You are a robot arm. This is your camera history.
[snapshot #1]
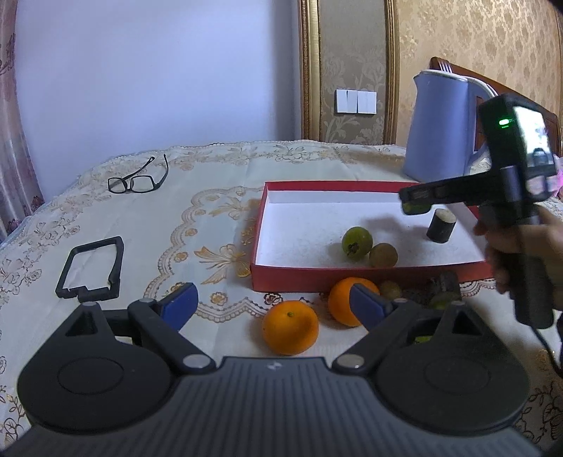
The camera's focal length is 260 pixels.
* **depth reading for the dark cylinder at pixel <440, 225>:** 11 inches.
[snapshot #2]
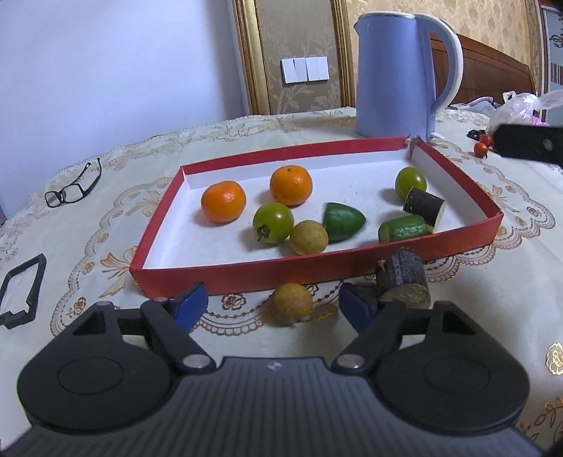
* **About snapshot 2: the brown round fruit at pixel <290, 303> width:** 1 inch.
